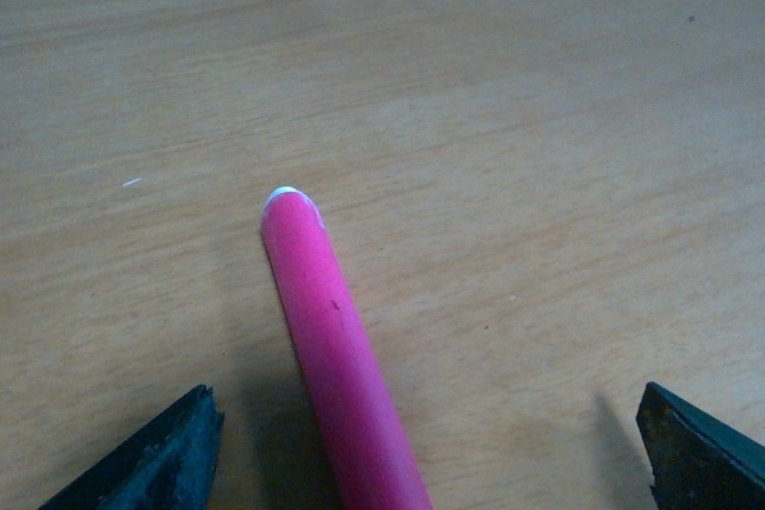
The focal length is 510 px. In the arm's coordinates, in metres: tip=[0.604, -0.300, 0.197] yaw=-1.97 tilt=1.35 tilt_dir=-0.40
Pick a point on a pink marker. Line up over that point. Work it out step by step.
Pink marker: at (350, 404)
Where the gripper would land: (413, 438)
Gap right in the picture ≈ -0.014 m
Gap up in the picture ≈ -0.001 m
Picture right, in the arm's axes = (cos(yaw), sin(yaw)) = (cos(-1.97), sin(-1.97)) = (-0.389, -0.921)
Picture up, in the arm's axes = (-sin(yaw), cos(yaw)) = (0.921, -0.389)
Move = gap right × picture right + gap up × picture up = -0.014 × (-0.389, -0.921) + (-0.001) × (0.921, -0.389) = (0.005, 0.013) m
Target = tip + move = (0.604, -0.300) + (0.005, 0.013) = (0.609, -0.287) m
Distance to move = √(0.005² + 0.013²) = 0.014 m
Already lined up (within 0.02 m)? 0.014 < 0.02, so yes
